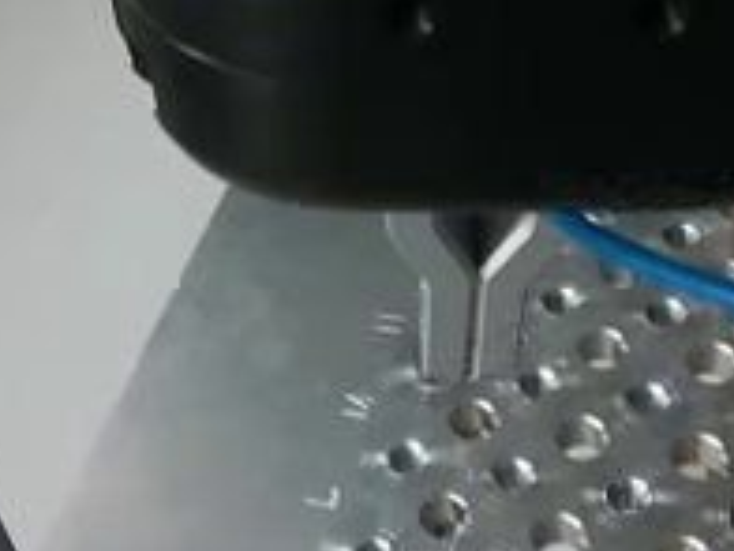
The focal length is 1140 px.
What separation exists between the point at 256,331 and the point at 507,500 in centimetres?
6.5

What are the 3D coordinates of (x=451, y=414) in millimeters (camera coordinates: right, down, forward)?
(16, 26, 211)

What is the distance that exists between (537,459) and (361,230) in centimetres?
6.9

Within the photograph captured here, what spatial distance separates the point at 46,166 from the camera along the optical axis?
92.2 cm

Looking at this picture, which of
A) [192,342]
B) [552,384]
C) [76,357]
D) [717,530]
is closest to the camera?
[717,530]

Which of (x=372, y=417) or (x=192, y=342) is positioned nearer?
(x=372, y=417)

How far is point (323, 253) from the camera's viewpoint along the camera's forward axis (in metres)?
0.243

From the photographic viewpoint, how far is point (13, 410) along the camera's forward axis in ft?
2.485

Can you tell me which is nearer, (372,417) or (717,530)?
(717,530)

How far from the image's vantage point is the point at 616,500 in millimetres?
193

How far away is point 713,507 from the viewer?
188mm

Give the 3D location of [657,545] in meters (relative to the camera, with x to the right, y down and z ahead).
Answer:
(0.048, 0.044, 0.186)

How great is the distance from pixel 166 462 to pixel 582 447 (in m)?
0.078

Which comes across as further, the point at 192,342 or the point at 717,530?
the point at 192,342

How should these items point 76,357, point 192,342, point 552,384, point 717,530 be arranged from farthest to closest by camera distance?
point 76,357 → point 192,342 → point 552,384 → point 717,530

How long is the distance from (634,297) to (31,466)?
0.581 meters

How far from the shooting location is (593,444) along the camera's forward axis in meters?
0.201

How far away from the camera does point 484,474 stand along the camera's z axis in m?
0.201

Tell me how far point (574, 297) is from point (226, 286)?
7.3cm

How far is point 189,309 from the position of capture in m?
0.240

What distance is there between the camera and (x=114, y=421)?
0.737ft

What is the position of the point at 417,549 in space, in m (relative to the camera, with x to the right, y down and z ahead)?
(0.009, 0.047, 0.194)
